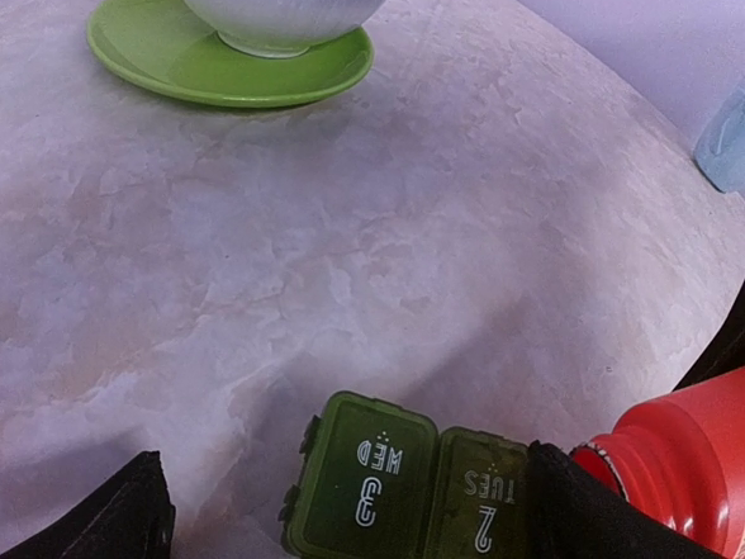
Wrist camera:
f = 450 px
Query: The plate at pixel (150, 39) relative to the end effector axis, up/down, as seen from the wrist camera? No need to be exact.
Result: Up: 10 centimeters
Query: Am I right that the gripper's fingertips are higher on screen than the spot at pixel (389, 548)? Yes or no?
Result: Yes
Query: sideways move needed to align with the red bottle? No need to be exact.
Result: Right: 7 centimeters
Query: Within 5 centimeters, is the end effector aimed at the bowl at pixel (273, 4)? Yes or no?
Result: No
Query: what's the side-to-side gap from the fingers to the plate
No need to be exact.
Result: Left: 10 centimeters
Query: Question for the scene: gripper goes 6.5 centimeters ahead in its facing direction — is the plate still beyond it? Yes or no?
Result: Yes
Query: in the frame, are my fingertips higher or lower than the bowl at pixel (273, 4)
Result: Lower
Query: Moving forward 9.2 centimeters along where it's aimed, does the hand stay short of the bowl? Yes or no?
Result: Yes
